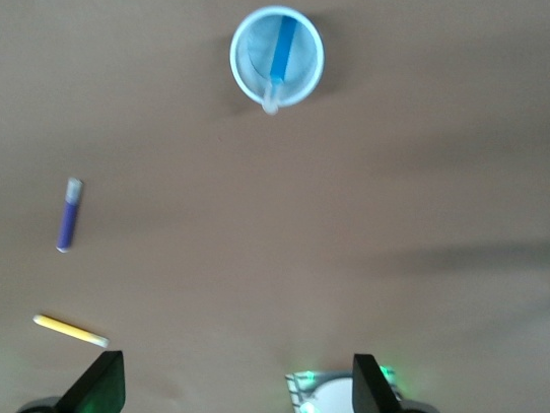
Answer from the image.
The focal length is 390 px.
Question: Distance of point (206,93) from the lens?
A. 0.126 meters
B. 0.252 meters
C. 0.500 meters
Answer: C

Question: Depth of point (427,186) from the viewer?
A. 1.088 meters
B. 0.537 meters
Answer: B

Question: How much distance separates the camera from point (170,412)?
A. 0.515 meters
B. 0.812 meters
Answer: B

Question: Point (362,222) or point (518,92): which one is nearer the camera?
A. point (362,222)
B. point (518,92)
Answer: B

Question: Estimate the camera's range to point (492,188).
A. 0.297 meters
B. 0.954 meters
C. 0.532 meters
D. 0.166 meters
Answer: C

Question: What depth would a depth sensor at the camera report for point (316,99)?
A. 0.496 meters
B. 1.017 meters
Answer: A

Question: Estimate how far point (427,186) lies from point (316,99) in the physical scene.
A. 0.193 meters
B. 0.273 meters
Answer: A

